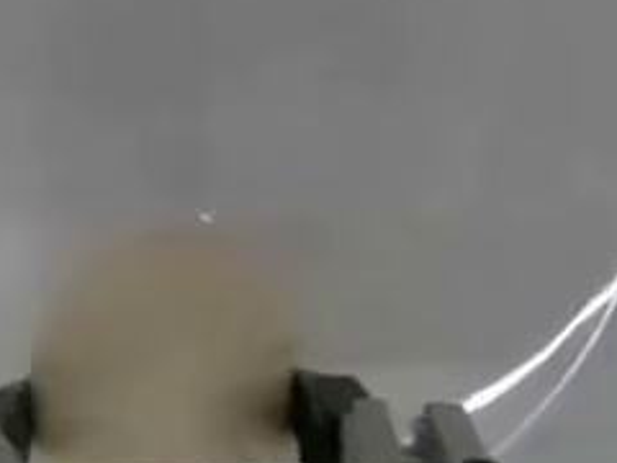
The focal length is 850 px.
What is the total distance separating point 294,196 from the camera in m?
0.255

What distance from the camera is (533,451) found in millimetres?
291

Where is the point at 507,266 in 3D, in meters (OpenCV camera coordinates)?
(0.059, 0.010, 0.280)

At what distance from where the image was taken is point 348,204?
260mm

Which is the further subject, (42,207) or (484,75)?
(484,75)

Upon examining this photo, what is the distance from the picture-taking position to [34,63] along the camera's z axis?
226 millimetres

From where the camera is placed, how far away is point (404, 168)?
0.264 m

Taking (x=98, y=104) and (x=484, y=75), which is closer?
(x=98, y=104)

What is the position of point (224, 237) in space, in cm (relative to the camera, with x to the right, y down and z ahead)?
(-2.5, 0.2, 24.9)

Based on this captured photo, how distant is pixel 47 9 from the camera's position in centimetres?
22.5

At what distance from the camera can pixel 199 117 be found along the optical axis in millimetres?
242

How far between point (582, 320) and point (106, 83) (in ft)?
0.545

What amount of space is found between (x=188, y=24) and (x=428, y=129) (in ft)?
0.257

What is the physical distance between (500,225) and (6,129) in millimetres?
152

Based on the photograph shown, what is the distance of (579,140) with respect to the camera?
281 mm

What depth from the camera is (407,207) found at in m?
0.266

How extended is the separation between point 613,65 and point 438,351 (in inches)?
4.02

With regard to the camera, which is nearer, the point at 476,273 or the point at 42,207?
the point at 42,207

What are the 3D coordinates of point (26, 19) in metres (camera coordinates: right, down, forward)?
(-0.078, -0.059, 0.223)

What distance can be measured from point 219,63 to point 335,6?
1.48 inches
